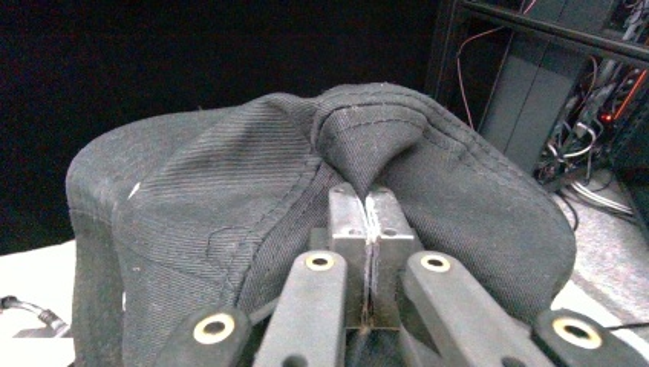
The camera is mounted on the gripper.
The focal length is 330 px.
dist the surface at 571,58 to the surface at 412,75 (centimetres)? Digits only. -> 54.0
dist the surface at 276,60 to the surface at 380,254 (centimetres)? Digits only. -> 108.3
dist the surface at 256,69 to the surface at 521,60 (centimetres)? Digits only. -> 93.1
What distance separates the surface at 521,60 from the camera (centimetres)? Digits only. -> 117.8
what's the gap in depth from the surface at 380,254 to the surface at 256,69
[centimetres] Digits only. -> 97.0
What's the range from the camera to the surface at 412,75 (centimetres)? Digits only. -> 138.6
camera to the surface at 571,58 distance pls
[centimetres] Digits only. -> 105.2
